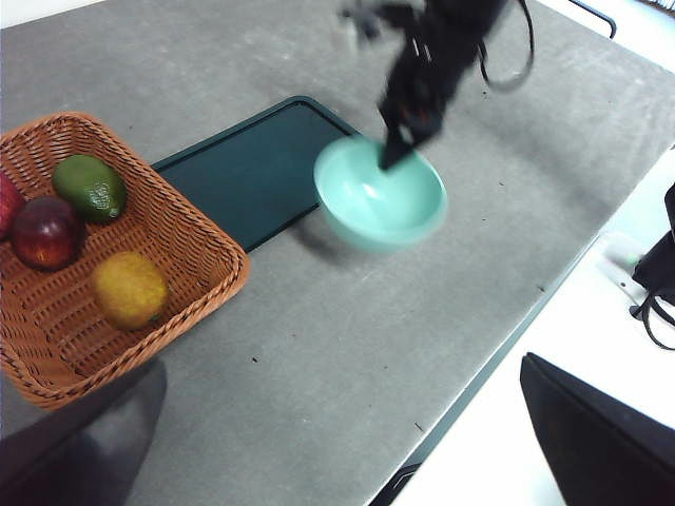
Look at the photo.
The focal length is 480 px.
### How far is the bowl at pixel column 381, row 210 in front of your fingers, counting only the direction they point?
380 millimeters.

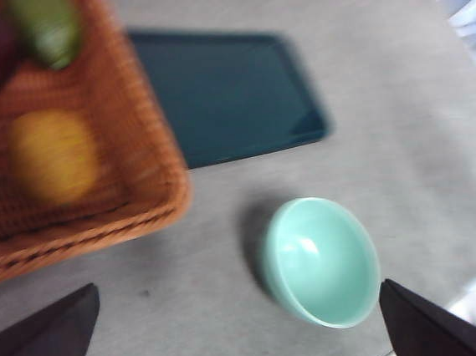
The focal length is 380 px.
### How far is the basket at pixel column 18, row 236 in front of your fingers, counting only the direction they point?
142 millimeters.

